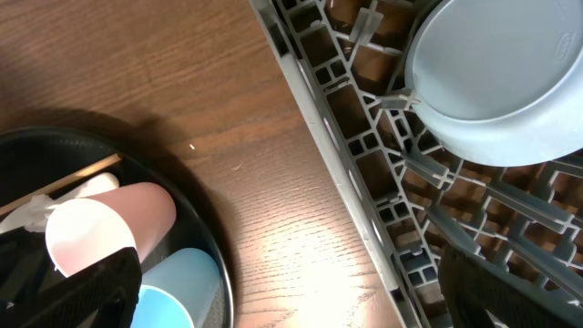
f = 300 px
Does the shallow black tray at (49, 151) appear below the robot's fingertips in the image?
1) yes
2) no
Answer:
2
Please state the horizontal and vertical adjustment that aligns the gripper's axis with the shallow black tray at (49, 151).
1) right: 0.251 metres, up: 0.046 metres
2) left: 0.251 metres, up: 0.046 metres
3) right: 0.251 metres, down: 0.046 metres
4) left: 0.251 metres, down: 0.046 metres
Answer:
4
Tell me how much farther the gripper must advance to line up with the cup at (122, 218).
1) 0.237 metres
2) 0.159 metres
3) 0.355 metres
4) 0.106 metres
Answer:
4
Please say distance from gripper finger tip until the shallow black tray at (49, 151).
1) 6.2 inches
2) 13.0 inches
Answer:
2
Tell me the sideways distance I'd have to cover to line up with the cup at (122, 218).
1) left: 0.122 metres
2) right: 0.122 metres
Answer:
1
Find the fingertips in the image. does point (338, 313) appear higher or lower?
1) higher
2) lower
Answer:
2
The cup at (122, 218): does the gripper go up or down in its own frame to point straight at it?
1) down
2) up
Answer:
1
